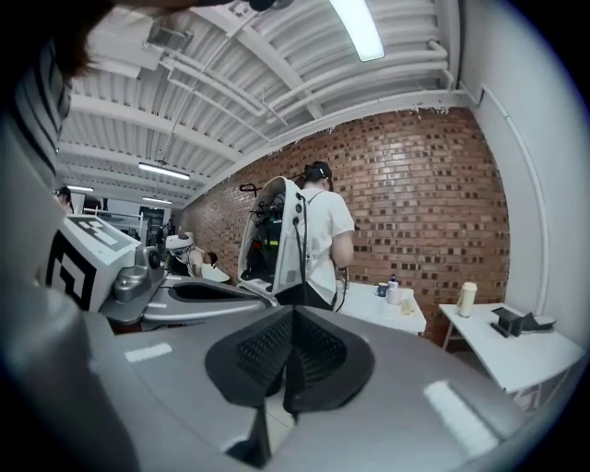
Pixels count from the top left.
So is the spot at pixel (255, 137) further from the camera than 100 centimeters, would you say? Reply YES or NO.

YES

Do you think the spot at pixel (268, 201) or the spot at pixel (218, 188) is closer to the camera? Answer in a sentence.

Comparing the spot at pixel (268, 201) and the spot at pixel (218, 188), the smaller distance from the camera belongs to the spot at pixel (268, 201).

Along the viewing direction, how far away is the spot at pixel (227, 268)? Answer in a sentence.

Along the camera's viewing axis, the spot at pixel (227, 268) is 230 centimeters out.

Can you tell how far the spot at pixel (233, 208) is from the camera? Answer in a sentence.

The spot at pixel (233, 208) is at a depth of 231 centimeters.

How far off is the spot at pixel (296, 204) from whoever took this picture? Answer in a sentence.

From the lens, the spot at pixel (296, 204) is about 47 centimeters away.

